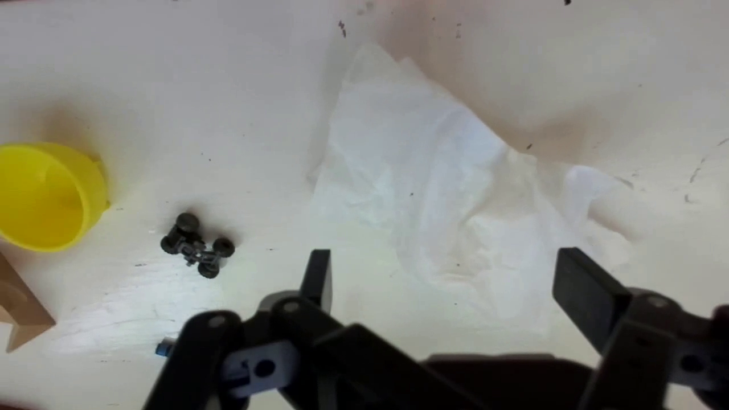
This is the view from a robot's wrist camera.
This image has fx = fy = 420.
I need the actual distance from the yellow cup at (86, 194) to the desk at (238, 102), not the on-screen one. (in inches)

3.7

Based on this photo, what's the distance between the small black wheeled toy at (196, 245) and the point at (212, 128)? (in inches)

2.8

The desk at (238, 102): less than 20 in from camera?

yes

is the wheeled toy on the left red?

No, the wheeled toy is black.

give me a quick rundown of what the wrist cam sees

A scuffed white surface with a crumpled white sheet lying in the middle. On the left are a yellow cup, a small black wheeled toy, part of a brown object and a tiny blue item. Black gripper fingers show along the bottom edge.

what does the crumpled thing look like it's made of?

It looks like thin tissue paper or a light cloth.

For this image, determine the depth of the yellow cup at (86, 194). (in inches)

8.7

